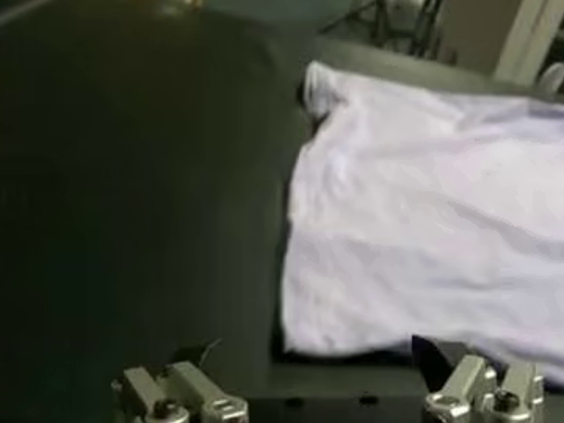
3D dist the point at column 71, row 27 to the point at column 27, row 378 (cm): 42
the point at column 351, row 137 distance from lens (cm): 43
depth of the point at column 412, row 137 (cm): 46
